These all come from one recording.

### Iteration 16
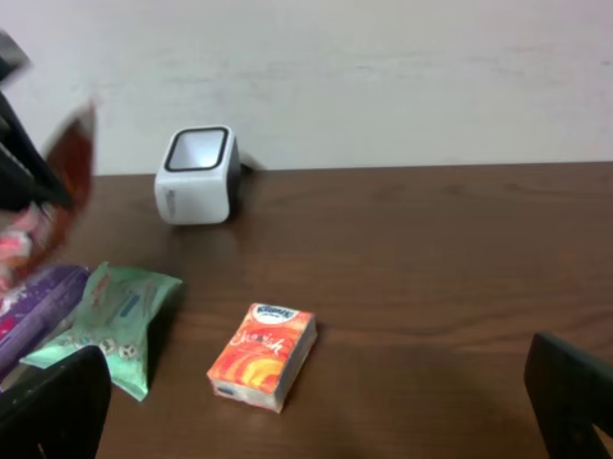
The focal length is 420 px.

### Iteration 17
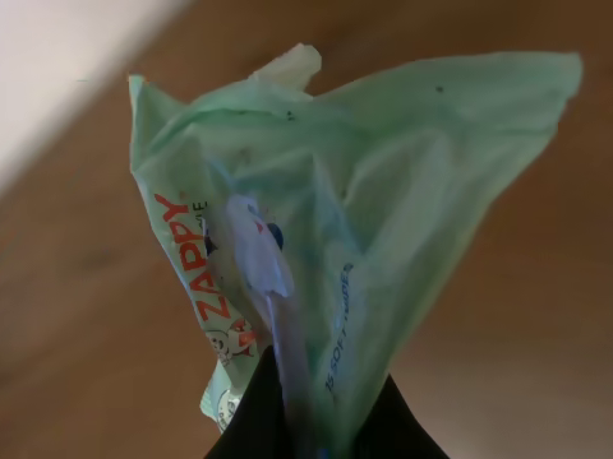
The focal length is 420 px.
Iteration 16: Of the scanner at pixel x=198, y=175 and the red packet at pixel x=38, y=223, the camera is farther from the scanner.
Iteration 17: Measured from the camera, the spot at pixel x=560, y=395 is 20 centimeters away.
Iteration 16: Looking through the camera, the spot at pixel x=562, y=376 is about 8 centimeters away.
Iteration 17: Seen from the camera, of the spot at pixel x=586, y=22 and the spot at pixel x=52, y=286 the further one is the spot at pixel x=52, y=286.
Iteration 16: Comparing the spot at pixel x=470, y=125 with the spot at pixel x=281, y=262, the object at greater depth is the spot at pixel x=470, y=125.
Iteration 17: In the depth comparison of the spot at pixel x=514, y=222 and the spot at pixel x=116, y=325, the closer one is the spot at pixel x=514, y=222.
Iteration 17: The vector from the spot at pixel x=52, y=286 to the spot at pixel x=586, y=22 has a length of 34 centimeters.
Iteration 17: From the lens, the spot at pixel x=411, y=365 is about 21 centimeters away.
